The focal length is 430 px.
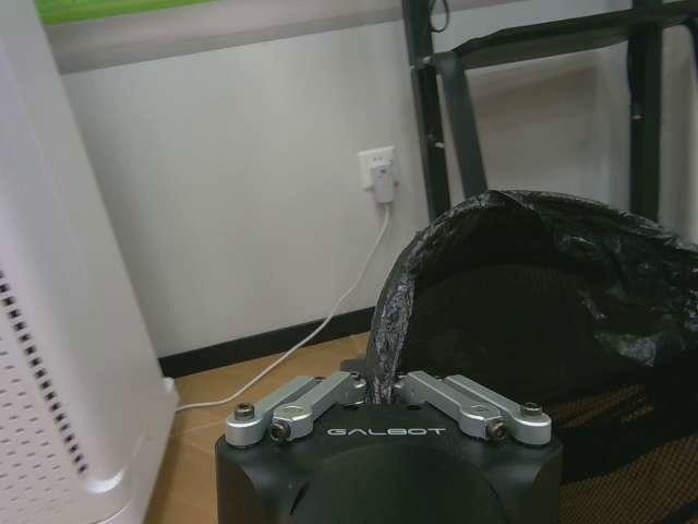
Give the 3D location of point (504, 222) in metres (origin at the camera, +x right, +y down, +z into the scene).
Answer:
(0.086, -0.026, 0.241)

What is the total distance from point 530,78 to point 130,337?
1003 millimetres

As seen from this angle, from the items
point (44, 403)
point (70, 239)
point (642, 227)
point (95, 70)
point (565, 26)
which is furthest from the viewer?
point (95, 70)

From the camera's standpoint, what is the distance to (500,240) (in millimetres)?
252

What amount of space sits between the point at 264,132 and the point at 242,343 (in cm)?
49.2

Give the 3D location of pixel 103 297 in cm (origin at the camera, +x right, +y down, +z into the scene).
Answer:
(-34.4, 4.0, 59.1)

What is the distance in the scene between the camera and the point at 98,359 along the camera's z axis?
1.742 feet

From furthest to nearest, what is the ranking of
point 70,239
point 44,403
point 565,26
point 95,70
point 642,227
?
1. point 95,70
2. point 565,26
3. point 70,239
4. point 44,403
5. point 642,227

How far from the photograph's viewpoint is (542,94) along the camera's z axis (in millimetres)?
1017

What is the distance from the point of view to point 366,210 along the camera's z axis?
1.013m

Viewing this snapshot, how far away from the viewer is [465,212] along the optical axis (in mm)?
227

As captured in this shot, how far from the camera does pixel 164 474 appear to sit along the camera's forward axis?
0.717 metres

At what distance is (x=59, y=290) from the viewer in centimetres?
47.5

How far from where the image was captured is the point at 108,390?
53.9 cm

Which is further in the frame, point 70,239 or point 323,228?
point 323,228

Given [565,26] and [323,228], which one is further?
[323,228]

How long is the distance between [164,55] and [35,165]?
1.563 feet

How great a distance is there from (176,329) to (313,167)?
49.4 cm

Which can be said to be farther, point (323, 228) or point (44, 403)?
point (323, 228)

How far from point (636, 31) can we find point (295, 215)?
77.3 cm

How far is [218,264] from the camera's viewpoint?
98.4cm

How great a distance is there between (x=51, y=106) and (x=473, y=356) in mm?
625

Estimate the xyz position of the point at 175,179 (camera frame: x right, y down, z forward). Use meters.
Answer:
(-0.377, -0.192, 0.917)
